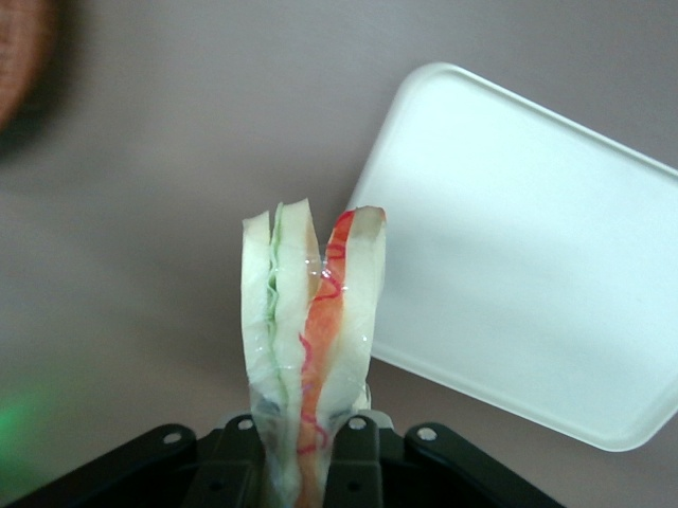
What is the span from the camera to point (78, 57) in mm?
337

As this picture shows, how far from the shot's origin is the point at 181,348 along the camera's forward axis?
437 millimetres

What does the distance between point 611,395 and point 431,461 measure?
405 millimetres

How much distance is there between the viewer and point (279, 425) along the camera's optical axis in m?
0.12

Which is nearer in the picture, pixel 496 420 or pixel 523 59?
pixel 523 59

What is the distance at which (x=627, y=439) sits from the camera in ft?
1.40

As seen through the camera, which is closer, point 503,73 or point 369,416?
point 369,416

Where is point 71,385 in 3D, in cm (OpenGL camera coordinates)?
(-31.0, -14.5, -46.8)

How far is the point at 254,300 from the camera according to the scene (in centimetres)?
13.6

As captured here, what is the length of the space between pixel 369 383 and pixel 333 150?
0.24 metres

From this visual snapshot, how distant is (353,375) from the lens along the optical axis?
12.3 cm

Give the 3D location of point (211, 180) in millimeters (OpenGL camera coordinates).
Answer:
(-117, 71, -368)

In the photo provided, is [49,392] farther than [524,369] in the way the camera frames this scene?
Yes

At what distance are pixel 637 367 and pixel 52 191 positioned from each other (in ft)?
1.91

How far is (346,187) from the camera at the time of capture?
14.18 inches

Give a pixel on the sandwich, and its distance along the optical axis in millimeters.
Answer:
[309, 339], 126 millimeters

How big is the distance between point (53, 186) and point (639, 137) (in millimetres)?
510

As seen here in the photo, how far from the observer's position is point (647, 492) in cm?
45.0
